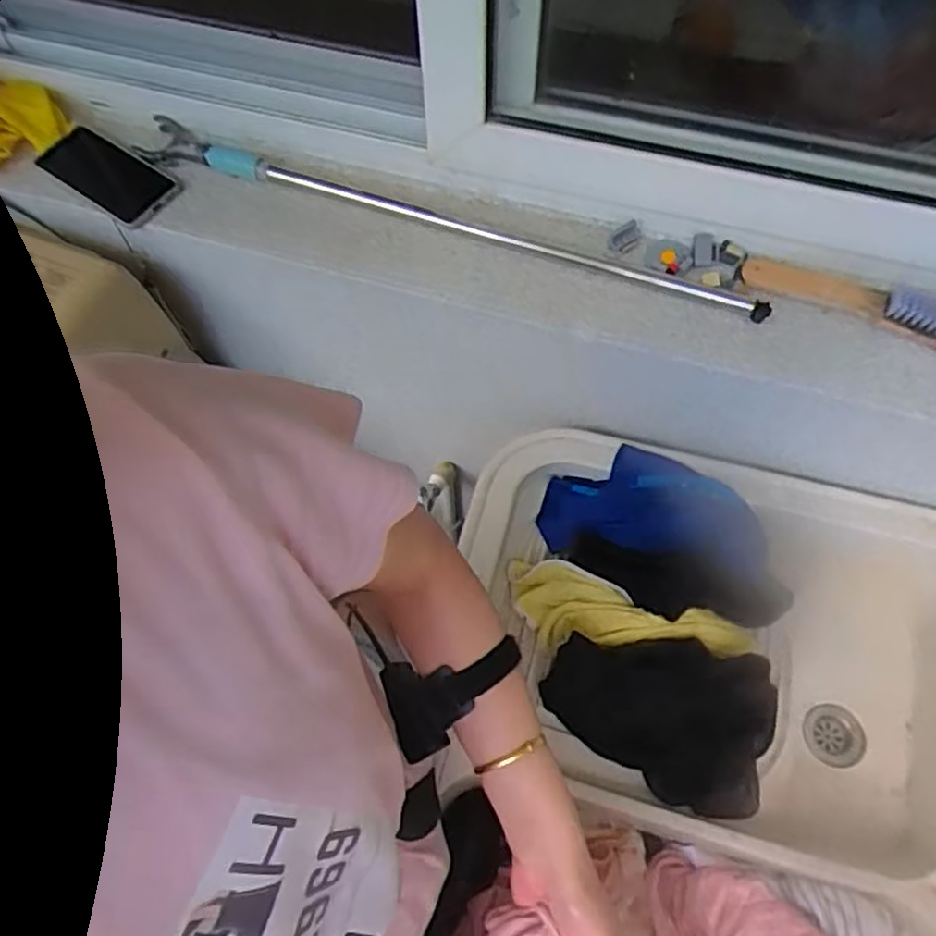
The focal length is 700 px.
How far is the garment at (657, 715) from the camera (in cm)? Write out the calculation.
Edge pixels: (539, 699), (777, 699)
Actual size across the view ≈ 23.5 cm
Apparent size = 777 - 539 = 238 px
Depth = focal length * actual size / apparent size = 700 * 23.5 / 238 = 69.1 cm
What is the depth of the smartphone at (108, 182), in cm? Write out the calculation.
Edge pixels: (53, 144), (162, 207)
Actual size across the view ≈ 13.7 cm
Apparent size = sqrt((162 - 53)^2 + (207 - 144)^2) = 126 px
Depth = focal length * actual size / apparent size = 700 * 13.7 / 126 = 76.1 cm
